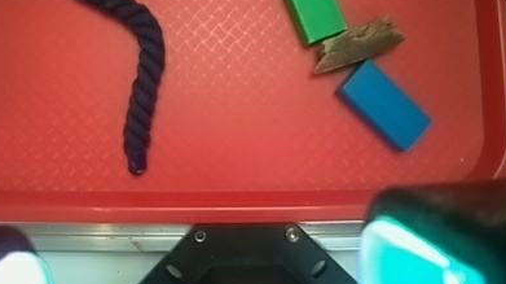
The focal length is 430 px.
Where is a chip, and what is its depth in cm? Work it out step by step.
Position in the image: (356, 46)
Endpoints: (319, 58), (397, 29)
Span in the image = √((397 - 319)² + (58 - 29)²) = 83 px
True span ≈ 5.7 cm
Depth = focal length · true span / span in the image = 430 · 5.7 / 83 = 29.5 cm
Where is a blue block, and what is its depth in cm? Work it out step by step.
Position in the image: (383, 105)
Endpoints: (351, 75), (419, 139)
Span in the image = √((419 - 351)² + (139 - 75)²) = 93 px
True span ≈ 6.3 cm
Depth = focal length · true span / span in the image = 430 · 6.3 / 93 = 29.1 cm
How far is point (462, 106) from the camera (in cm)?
29.7
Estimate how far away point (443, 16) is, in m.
0.301
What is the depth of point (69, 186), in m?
0.290
